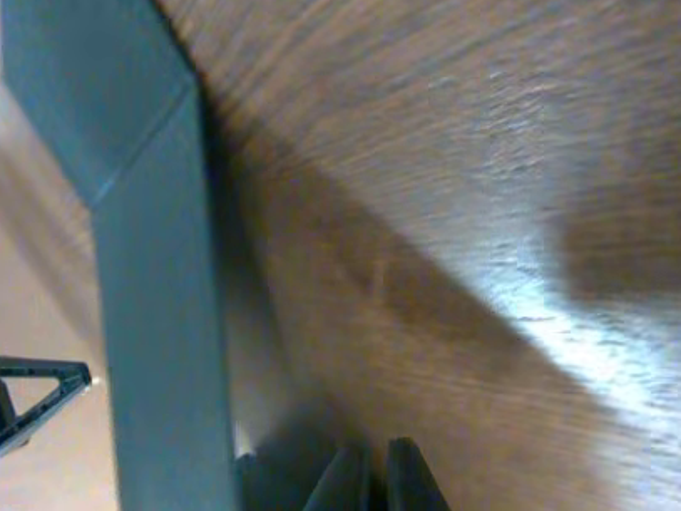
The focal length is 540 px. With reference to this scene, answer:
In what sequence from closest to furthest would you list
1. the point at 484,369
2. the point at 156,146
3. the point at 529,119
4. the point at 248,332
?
the point at 529,119, the point at 484,369, the point at 156,146, the point at 248,332

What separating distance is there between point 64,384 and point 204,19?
0.292 m

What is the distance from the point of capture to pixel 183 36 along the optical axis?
0.134 m

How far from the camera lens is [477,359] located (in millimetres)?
109

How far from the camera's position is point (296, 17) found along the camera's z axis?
3.94 inches

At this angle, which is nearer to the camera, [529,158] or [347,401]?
[529,158]

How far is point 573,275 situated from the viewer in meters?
0.080

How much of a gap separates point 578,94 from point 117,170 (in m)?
0.191

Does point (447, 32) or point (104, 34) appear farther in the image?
point (104, 34)

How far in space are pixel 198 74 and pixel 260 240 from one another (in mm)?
48

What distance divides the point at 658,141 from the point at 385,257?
63 millimetres

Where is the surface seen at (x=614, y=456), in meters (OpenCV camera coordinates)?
(0.049, 0.036, 0.093)

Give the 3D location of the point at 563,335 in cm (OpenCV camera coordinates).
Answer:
(3.7, 1.3, 8.8)

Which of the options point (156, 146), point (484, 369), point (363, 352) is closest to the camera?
point (484, 369)

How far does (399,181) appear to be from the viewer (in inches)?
3.96

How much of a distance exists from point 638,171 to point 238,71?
0.090 metres

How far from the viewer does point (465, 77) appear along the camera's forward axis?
0.255ft

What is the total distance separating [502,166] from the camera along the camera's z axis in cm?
8.0

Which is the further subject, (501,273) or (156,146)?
(156,146)

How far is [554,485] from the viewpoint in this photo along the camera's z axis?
111mm

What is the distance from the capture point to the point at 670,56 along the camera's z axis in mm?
56

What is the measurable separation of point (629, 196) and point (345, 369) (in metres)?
0.110

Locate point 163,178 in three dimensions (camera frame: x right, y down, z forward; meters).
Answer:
(-0.053, -0.023, 0.169)
